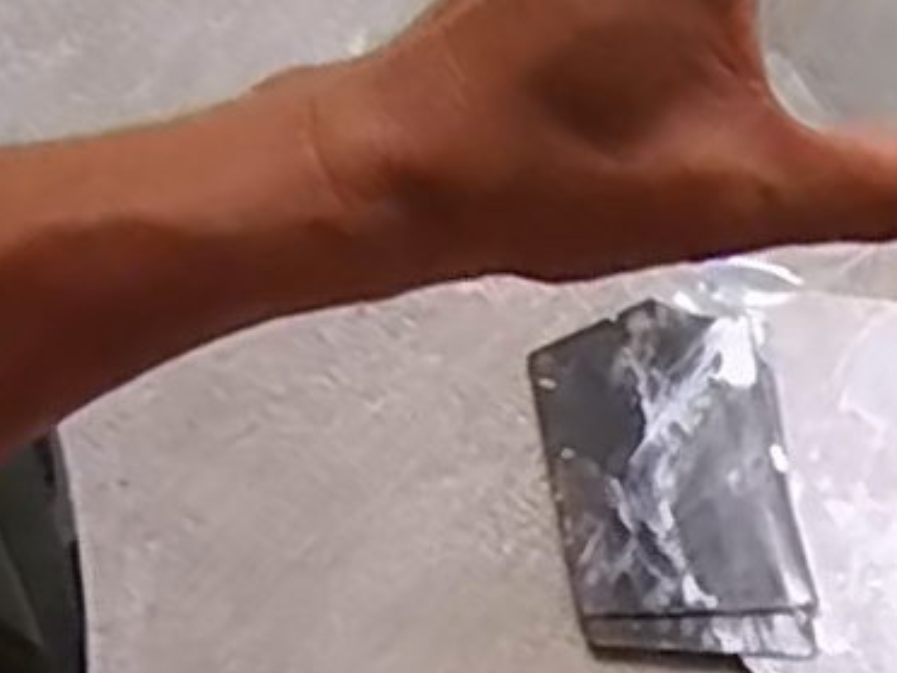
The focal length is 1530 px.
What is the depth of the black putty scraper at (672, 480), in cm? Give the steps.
Edge pixels: (642, 301), (711, 655)
True size ≈ 15.7 cm
Size in pixels = √((711 − 642)² + (655 − 301)²) = 361 px
Depth = focal length × true size / size in pixels = 1530 × 15.7 / 361 = 66.5 cm
